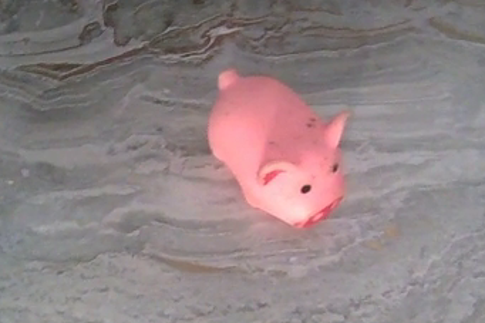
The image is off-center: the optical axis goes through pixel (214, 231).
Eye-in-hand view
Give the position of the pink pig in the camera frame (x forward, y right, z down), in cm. [15.3, 1.9, -2.2]
